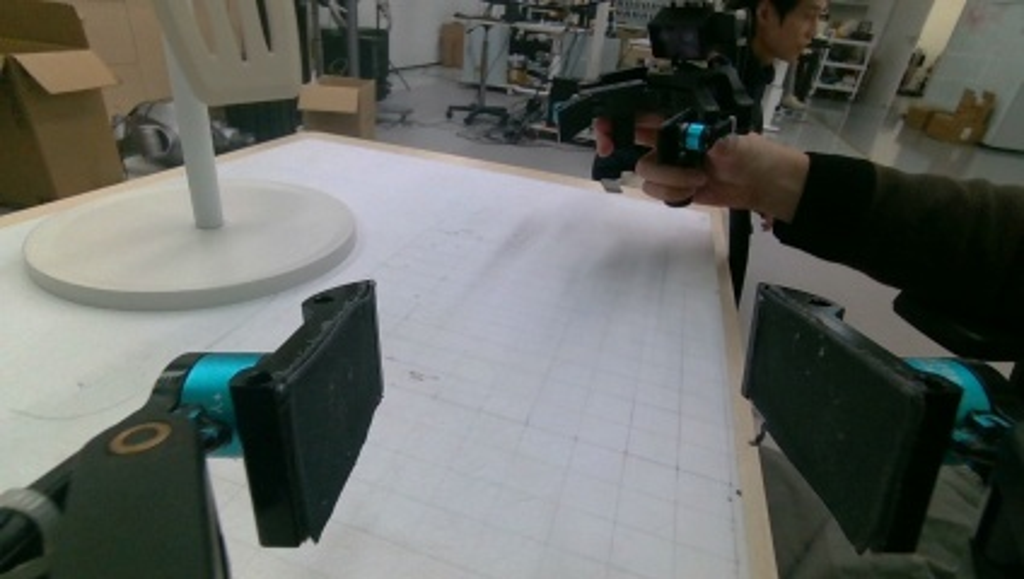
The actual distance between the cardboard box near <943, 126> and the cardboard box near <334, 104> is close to 5479 mm.
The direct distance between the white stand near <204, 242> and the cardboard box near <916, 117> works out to 6389 mm.
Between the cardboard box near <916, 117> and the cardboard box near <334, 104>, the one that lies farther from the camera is the cardboard box near <916, 117>.
